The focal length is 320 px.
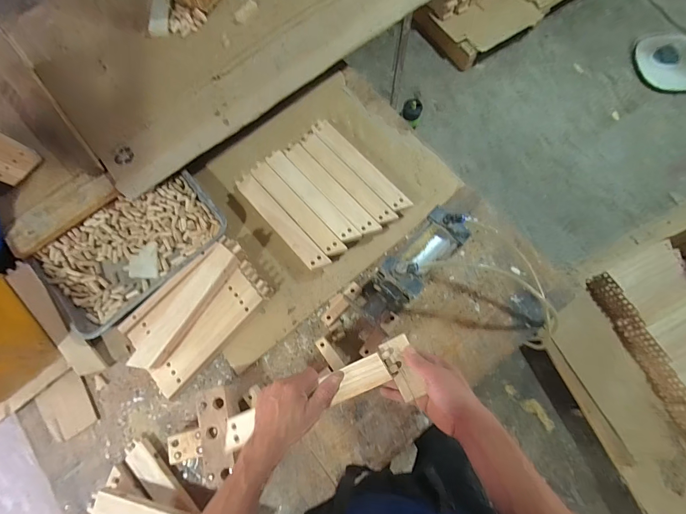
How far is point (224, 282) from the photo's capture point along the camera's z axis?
67.3 centimetres

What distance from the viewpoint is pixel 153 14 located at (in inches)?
31.26

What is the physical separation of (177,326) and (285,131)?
52.1cm

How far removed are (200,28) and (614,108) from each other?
167.0 cm

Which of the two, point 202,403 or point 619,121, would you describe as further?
point 619,121

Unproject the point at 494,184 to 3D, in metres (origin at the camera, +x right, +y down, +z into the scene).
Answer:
(0.683, -0.326, 1.454)

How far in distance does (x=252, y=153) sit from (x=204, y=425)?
607 millimetres

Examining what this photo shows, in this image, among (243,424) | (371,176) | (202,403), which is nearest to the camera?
(243,424)

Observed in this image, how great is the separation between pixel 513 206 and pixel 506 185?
99mm

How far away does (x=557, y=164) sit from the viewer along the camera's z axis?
144.6 cm

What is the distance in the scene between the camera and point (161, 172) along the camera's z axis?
0.733 m

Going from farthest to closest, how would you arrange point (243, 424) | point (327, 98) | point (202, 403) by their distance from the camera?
point (327, 98) > point (202, 403) > point (243, 424)

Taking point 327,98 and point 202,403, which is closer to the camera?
point 202,403

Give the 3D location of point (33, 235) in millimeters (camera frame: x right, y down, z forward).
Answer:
(-664, -46, 692)

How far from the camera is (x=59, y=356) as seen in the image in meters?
0.675

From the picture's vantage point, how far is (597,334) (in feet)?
3.840

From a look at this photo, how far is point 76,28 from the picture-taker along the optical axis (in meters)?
0.807

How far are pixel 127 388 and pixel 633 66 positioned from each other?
2287 mm

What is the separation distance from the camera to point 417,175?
2.542ft

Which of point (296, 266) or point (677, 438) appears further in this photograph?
point (677, 438)

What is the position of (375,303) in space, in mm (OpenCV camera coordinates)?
(66, 93, 649)

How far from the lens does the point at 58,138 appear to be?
717 millimetres

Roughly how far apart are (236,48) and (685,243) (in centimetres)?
158.7
